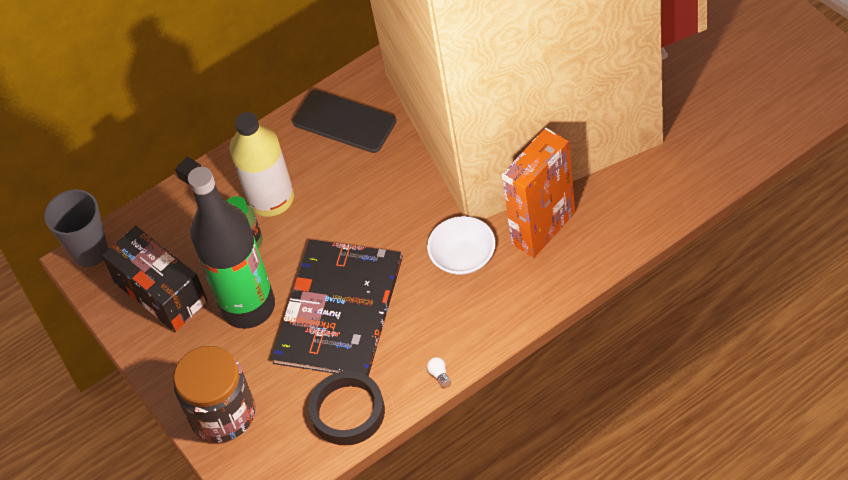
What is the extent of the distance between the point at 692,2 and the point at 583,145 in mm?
245

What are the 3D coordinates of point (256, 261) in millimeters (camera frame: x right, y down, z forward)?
(-217, 28, 2450)

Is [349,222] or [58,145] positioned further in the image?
[58,145]

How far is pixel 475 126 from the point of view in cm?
242.1

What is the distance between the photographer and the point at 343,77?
275.7 cm

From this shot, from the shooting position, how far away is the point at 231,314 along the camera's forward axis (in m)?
2.513

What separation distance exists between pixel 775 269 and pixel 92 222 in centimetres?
139.8

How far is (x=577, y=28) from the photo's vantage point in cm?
235.1

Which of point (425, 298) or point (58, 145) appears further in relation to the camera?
point (58, 145)

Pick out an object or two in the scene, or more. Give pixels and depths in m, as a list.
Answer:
- box (155,278): 2.514 m

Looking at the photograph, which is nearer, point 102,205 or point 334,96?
point 334,96

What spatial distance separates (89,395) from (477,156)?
1.252 meters

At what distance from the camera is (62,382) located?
3.471 m

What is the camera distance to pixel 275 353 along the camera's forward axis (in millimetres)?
2498

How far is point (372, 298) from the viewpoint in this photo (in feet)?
8.293

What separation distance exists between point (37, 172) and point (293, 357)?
27.88 inches

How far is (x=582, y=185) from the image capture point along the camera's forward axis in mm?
2604

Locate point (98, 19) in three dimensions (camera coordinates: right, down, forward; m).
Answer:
(-0.488, -0.331, 2.837)
